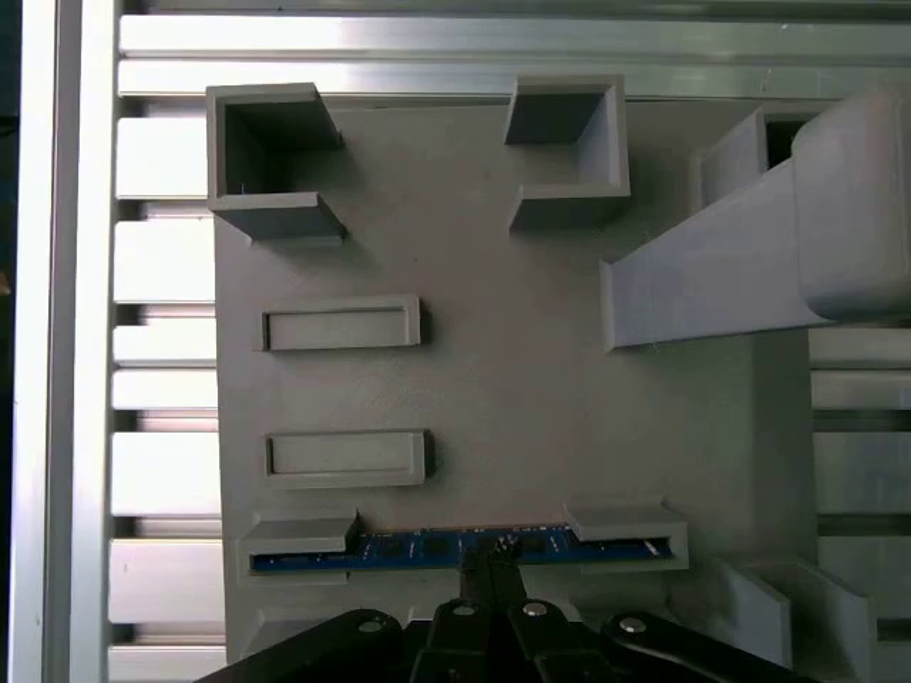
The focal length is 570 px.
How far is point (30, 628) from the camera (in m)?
0.205
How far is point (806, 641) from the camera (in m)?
0.180
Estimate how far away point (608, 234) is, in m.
0.205
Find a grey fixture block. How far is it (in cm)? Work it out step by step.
Pixel: (333, 458)
Edge pixels: (265, 462), (424, 457)
Size in pixels = √((424 - 265)² + (462 - 457)²) = 159 px
Physical size ≈ 5.5 cm
Distance from the camera = focal length × physical size / size in pixels = 570 × 5.5 / 159 = 19.7 cm
